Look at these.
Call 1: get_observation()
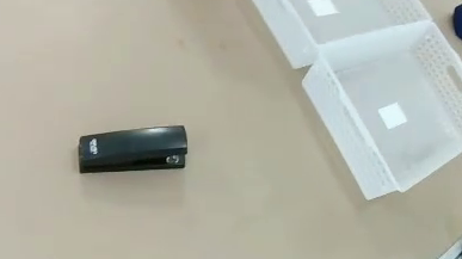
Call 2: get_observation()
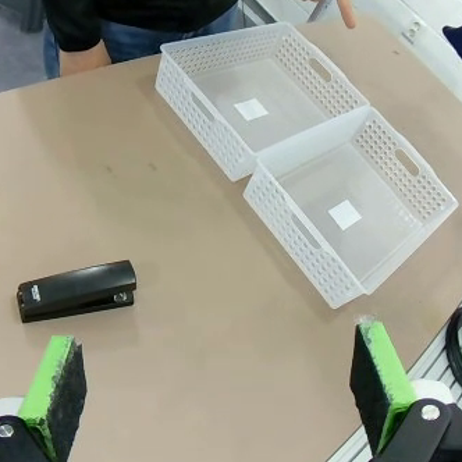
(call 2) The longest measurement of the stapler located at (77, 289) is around 12 cm.
